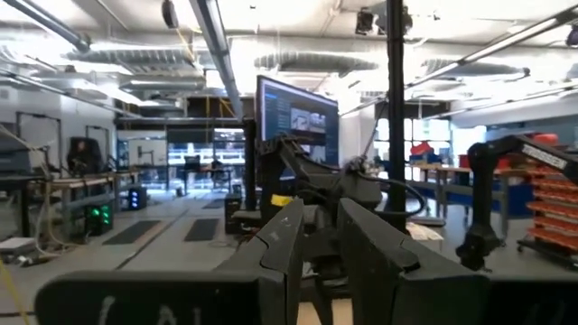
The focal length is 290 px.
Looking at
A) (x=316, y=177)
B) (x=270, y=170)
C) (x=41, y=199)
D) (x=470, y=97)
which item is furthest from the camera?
(x=470, y=97)

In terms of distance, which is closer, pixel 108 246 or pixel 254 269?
pixel 254 269

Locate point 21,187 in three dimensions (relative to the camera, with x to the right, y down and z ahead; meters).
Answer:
(-3.020, 0.245, 3.230)

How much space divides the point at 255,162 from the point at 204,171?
4873 millimetres

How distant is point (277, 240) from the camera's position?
0.236 feet

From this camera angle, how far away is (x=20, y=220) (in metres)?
3.306

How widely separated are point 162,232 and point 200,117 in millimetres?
2617

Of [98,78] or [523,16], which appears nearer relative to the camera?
[523,16]

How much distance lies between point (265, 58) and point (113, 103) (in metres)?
3.398

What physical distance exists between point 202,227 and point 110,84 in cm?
277.9

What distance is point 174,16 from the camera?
11.143 ft

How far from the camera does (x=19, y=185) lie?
320.9cm

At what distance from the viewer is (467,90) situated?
18.095ft

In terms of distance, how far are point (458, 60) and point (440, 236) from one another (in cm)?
395.8

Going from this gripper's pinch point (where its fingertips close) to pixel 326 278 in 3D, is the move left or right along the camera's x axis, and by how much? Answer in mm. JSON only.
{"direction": "right", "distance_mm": 41}

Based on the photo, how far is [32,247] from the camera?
3.219 meters

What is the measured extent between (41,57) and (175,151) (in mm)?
2548

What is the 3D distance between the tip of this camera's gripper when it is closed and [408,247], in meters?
0.045

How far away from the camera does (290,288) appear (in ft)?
0.226

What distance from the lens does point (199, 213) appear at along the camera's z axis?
524.6 cm

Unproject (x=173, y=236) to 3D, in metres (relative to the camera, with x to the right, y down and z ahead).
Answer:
(-1.615, 0.972, 4.003)

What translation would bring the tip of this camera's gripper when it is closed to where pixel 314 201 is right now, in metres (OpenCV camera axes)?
(0.029, 0.041, 0.378)

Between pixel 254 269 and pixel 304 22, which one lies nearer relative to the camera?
pixel 254 269

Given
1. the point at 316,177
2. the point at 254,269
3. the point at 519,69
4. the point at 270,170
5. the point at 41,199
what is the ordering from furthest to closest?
the point at 519,69
the point at 41,199
the point at 270,170
the point at 316,177
the point at 254,269

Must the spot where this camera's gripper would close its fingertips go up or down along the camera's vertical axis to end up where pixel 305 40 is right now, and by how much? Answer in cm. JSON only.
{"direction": "up", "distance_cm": 177.1}

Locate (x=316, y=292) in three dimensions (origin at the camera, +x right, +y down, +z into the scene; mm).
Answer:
(36, 184, 420)

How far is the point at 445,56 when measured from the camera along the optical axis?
4.200 meters
